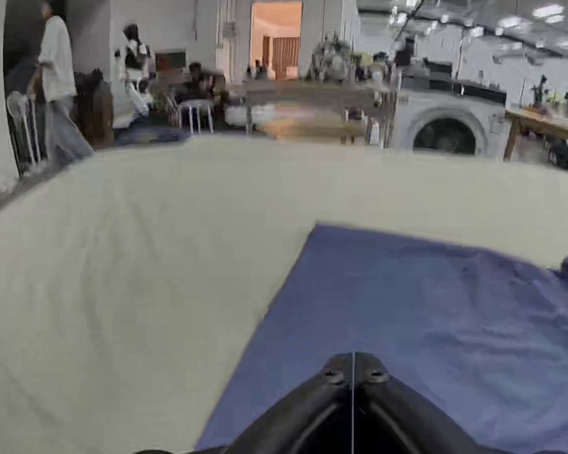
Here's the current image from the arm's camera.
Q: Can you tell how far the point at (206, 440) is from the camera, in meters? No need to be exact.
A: About 0.19 meters.
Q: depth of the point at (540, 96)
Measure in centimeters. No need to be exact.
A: Roughly 400 centimeters from the viewpoint.
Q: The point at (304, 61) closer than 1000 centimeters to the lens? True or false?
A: true
